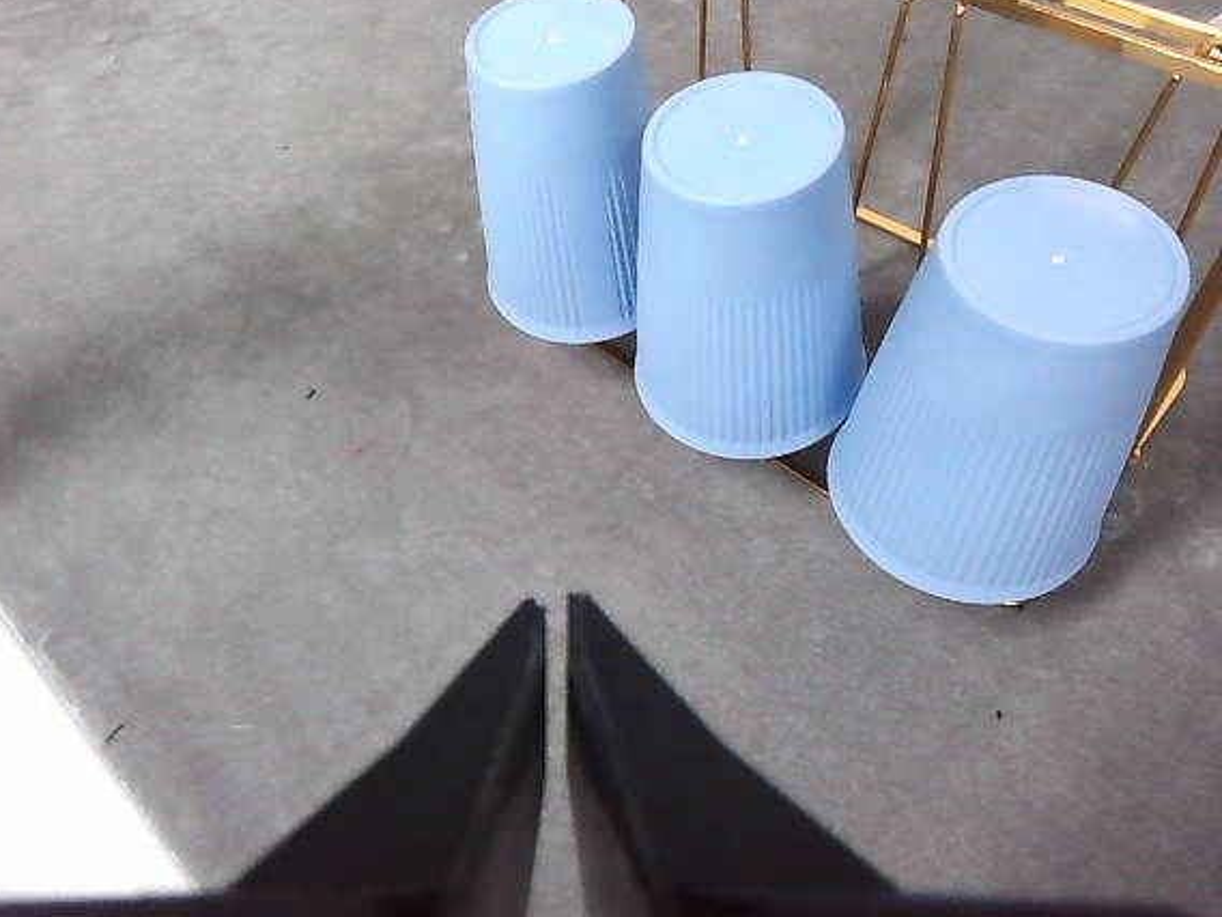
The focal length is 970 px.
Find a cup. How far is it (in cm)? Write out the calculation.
Position in the image: (979, 453)
Edge pixels: (928, 590), (1082, 181)
Size in the image = √((1082 - 928)² + (590 - 181)²) = 437 px
Real size ≈ 11.3 cm
Depth = focal length · real size / size in the image = 970 · 11.3 / 437 = 25.1 cm
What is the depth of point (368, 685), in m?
0.36
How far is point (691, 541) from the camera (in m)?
0.37
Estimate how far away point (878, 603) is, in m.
0.34
